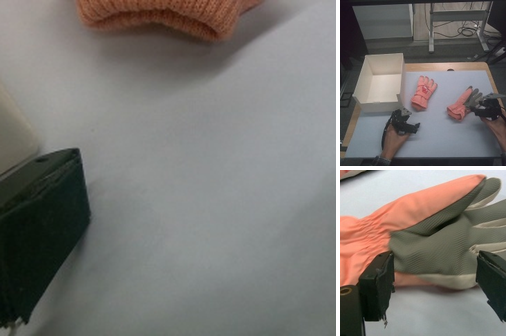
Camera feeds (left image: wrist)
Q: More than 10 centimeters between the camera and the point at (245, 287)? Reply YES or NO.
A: NO
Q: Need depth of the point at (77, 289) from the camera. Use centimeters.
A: 9.0 centimeters
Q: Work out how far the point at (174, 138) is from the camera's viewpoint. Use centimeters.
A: 10.7 centimeters
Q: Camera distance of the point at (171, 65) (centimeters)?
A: 12.1 centimeters
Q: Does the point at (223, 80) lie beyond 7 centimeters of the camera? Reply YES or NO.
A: YES
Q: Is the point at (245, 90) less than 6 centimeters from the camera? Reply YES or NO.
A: NO
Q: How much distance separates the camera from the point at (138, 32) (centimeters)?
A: 12.9 centimeters
